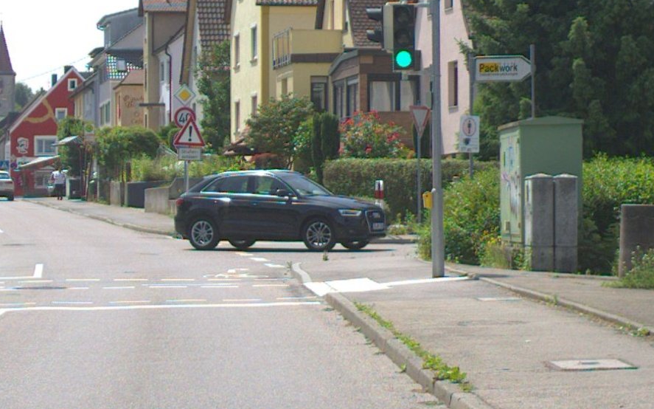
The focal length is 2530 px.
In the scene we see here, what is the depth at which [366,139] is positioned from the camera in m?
67.4

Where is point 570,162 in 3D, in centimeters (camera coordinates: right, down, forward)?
(352, -60, 3667)

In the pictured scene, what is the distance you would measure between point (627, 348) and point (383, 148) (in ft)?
157

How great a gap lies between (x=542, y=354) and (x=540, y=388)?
2.64m

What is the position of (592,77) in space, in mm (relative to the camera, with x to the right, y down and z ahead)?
(6099, -2903, 58246)

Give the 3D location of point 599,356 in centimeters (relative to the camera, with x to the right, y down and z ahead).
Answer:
(196, 108, 1823)

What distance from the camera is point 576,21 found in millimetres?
57864

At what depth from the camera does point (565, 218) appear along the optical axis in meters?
35.5

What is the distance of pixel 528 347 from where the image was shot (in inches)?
757

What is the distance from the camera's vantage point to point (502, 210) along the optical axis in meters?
40.3

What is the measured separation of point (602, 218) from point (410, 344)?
16.5m

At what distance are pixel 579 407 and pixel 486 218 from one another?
84.3 feet

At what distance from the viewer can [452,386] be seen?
16641mm

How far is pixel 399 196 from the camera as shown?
5652 cm

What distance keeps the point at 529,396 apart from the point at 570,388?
2.01 feet

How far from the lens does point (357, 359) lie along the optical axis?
2005 centimetres

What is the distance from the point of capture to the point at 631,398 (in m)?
14.8
